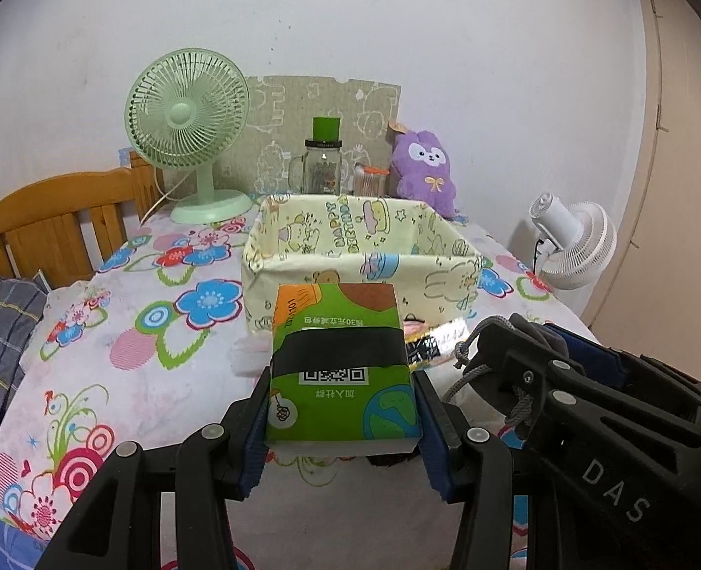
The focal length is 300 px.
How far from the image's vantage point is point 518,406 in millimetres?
111

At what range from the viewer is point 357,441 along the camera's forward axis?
85 mm

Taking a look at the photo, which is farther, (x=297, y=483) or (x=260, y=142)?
(x=260, y=142)

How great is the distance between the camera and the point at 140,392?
201 millimetres

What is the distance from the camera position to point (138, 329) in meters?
0.26

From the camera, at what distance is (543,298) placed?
0.39 m

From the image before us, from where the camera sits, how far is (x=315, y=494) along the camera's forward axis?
158mm

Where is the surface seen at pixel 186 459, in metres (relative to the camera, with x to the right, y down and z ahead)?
(-0.041, 0.044, 0.058)

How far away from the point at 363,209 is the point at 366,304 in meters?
0.25

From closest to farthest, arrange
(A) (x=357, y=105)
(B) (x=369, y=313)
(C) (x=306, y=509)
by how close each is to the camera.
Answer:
(B) (x=369, y=313) < (C) (x=306, y=509) < (A) (x=357, y=105)

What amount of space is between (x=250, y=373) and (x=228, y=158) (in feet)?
1.85

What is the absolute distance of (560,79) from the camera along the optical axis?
0.60 metres

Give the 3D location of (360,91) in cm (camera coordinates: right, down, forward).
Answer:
(2.5, -44.3, 59.1)

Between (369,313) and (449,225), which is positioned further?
(449,225)

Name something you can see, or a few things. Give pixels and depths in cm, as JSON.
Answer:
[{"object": "yellow fabric box", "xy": [355, 221], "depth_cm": 35.6}, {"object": "green tissue pack", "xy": [342, 371], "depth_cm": 10.0}]

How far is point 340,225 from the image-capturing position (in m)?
0.35

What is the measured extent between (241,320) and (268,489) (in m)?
0.18

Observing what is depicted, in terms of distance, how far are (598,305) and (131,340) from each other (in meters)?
1.56
